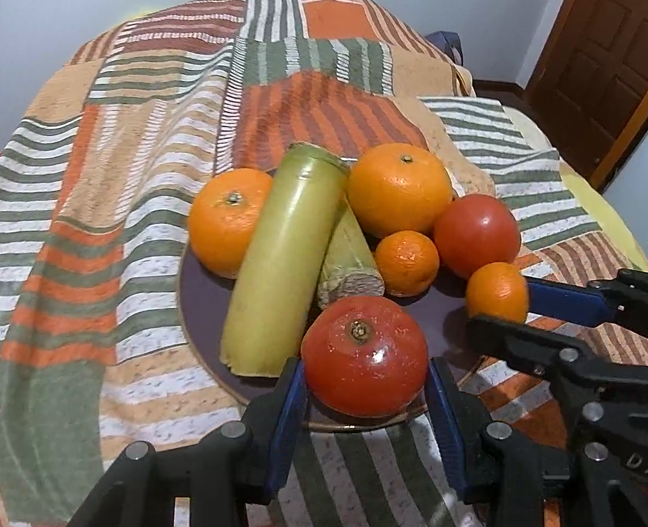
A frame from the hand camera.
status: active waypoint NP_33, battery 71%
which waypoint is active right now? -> NP_33
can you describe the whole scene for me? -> a dark purple plate of oranges, tomatoes and pale green stalk pieces sits on a bed with a striped patchwork cover. black gripper jaws reach in from the bottom and right edges. a brown door is visible in the far corner of the room.
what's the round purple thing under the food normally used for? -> holding or serving food
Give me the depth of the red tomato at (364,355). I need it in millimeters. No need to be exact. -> 103mm
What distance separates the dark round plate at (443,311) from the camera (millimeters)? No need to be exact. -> 182mm
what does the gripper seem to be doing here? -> picking up a tomato from the plate
